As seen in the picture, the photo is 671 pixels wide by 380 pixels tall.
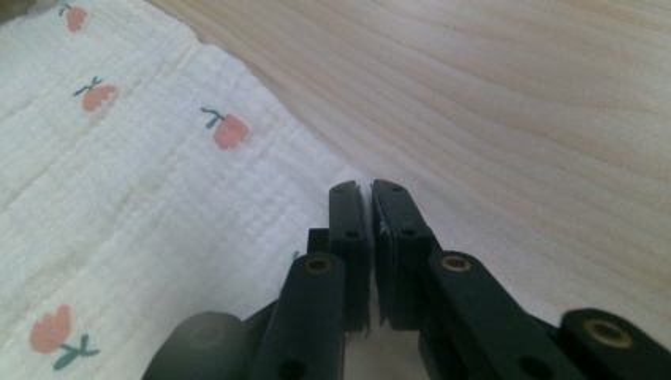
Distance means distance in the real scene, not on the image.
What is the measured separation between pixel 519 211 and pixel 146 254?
0.13 metres

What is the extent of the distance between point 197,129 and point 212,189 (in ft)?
0.10

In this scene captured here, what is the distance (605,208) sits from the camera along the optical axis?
0.10 meters

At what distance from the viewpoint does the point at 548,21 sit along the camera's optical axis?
0.13m

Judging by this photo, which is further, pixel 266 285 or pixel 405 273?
pixel 266 285

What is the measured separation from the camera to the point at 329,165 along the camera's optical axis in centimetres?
12.6

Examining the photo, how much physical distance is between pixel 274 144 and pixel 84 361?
9.9 cm

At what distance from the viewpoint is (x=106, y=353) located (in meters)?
0.11

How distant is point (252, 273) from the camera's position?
115mm

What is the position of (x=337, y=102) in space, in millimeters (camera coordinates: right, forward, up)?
(1, 137, 35)

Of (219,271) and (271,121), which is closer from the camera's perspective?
(219,271)

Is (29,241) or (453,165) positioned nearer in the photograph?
(453,165)

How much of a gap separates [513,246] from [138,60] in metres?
0.19

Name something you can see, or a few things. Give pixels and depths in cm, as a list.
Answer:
- cloth (143, 181): 14.1 cm

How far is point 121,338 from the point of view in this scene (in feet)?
0.38

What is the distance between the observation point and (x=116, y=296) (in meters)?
0.12

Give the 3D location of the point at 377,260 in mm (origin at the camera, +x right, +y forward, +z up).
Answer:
(11, 85, -18)

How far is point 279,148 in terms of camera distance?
13.4cm
